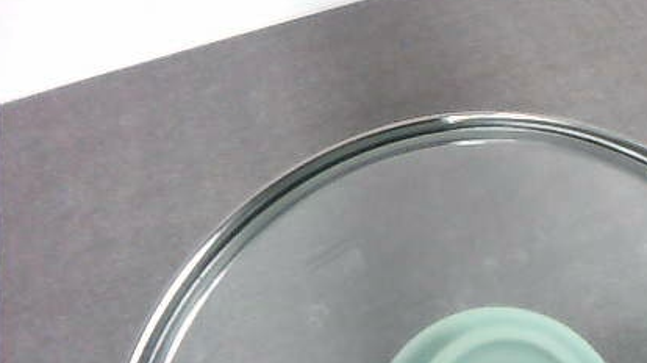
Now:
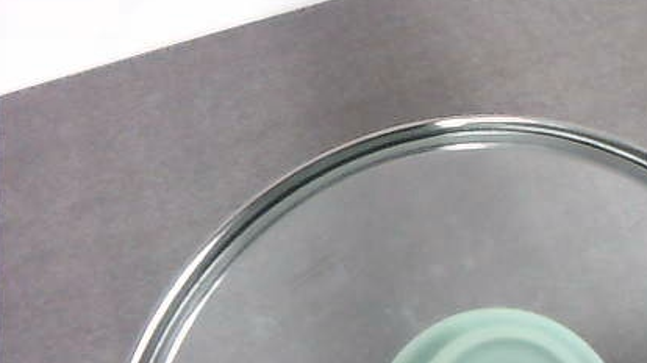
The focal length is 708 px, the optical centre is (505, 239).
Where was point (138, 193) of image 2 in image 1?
[195, 182]
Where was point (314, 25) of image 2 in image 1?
[367, 19]
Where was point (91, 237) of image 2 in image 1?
[150, 224]
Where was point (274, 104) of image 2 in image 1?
[327, 96]
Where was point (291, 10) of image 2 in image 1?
[344, 3]
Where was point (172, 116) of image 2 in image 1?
[228, 107]
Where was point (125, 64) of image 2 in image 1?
[182, 56]
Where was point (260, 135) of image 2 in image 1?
[314, 127]
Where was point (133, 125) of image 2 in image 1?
[190, 116]
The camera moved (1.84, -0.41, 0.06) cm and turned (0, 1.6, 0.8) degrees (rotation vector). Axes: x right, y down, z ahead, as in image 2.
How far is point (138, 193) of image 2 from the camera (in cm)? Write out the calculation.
Match in image 1: (195, 182)
Lens distortion: small
Without the rotation = (195, 182) rotated by (0, -1.6, -0.8) degrees = (170, 186)
Parallax in x = 170 − 138 = 32 px
Pixels from centre = 170 − 505 = -335 px
Depth = (focal length × move right − pixels from centre × move ahead) ÷ parallax = (708 × 1.84 − (-335) × 0.06) ÷ 32 = (1302.72 − (-20.1)) ÷ 32 = 1322.82 ÷ 32 = 41.3 cm
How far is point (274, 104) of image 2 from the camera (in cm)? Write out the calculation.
Match in image 1: (327, 96)
Lens distortion: small
Without the rotation = (327, 96) rotated by (0, -1.6, -0.8) degrees = (304, 98)
Parallax in x = 304 − 274 = 30 px
Pixels from centre = 304 − 505 = -201 px
Depth = (focal length × move right − pixels from centre × move ahead) ÷ parallax = (708 × 1.84 − (-201) × 0.06) ÷ 30 = (1302.72 − (-12.06)) ÷ 30 = 1314.78 ÷ 30 = 43.8 cm
